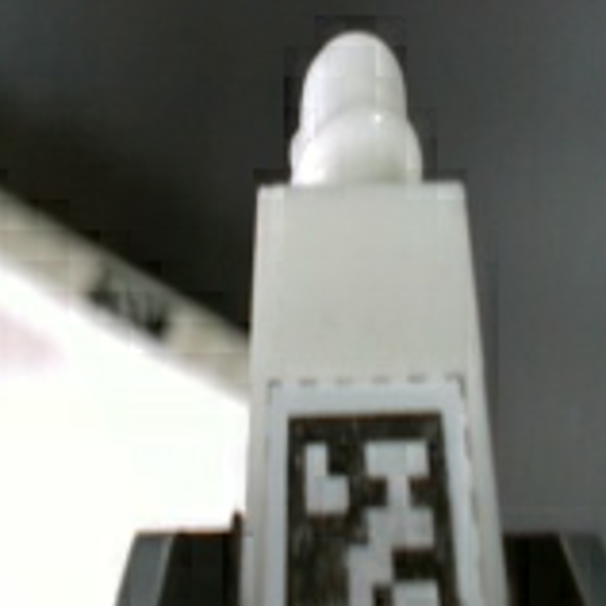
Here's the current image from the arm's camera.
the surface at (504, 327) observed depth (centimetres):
19.4
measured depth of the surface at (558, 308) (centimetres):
19.3
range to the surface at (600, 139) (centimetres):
18.8
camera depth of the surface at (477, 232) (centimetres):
19.1
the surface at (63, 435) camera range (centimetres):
19.3
